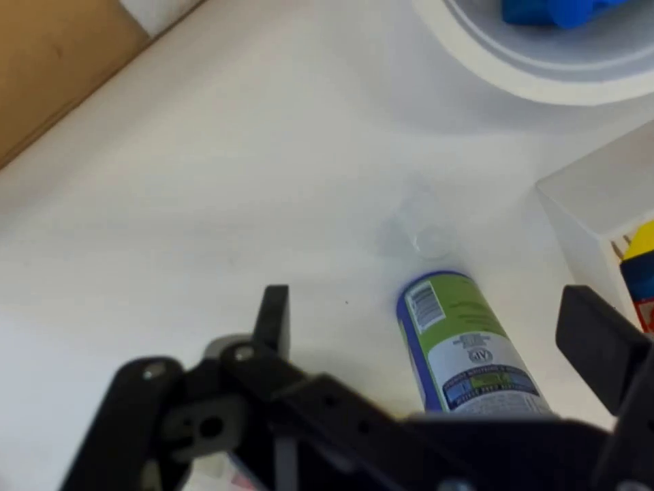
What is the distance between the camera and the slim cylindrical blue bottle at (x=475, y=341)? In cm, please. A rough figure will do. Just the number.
23

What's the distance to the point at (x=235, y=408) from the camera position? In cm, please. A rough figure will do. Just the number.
11

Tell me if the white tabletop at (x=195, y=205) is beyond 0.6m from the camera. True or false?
false

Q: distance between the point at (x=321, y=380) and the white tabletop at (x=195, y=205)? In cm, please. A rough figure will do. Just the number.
18

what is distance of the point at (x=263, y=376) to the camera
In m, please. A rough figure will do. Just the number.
0.11

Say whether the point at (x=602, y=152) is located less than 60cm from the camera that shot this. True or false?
true

